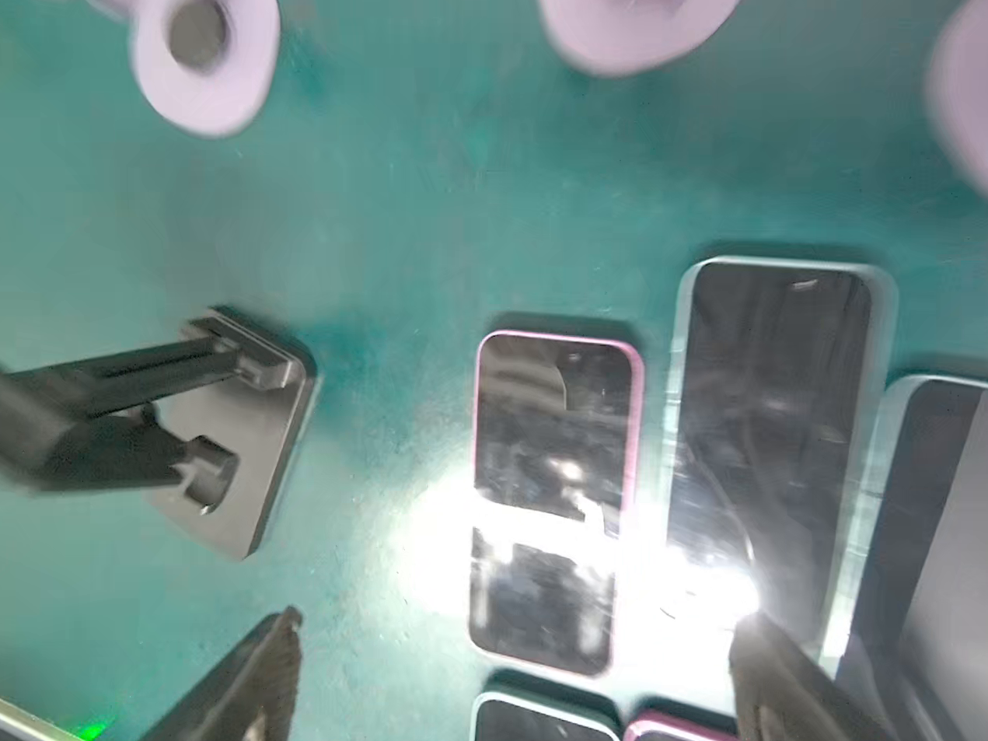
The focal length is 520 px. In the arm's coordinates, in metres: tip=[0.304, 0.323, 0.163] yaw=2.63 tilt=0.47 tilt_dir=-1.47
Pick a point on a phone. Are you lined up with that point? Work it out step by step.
Phone: pixel (558, 407)
Going straight down, the gripper lands at: (600, 435)
Gap right in the image: about -0.019 m
Gap up in the image: about 0.011 m
Image right, in the arm's axes = (cos(yaw), sin(yaw)) = (cos(2.63), sin(2.63)) = (-0.872, 0.490)
Image up, in the arm's axes = (-sin(yaw), cos(yaw)) = (-0.490, -0.872)
Move = gap right * image right + gap up * image up = -0.019 * (-0.872, 0.490) + 0.011 * (-0.490, -0.872) = (0.011, -0.019) m
Goal = tip + move = (0.304, 0.323) + (0.011, -0.019) = (0.315, 0.304) m
Length of the move = sqrt(0.011^2 + (-0.019)^2) = 0.022 m
Lined up (within 0.02 m)? 0.022 >= 0.02, so no
